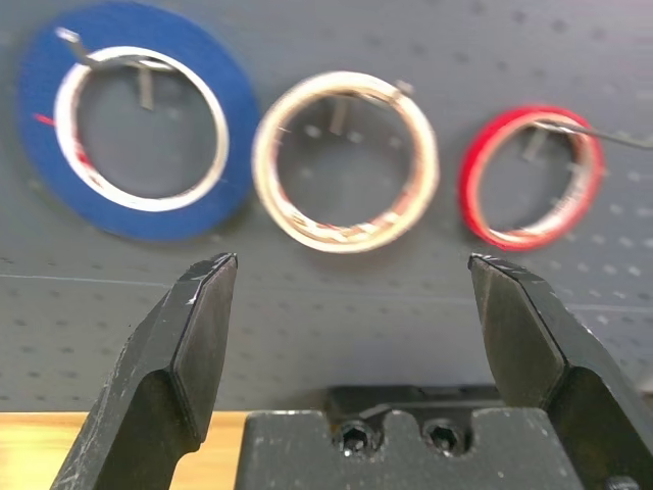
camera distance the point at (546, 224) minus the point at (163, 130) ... 5.5 cm
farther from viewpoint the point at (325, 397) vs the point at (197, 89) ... the point at (325, 397)
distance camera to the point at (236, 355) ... 29.7 cm
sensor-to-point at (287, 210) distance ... 21.6 cm
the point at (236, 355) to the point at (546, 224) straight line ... 23.6 cm
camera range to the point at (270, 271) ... 26.7 cm
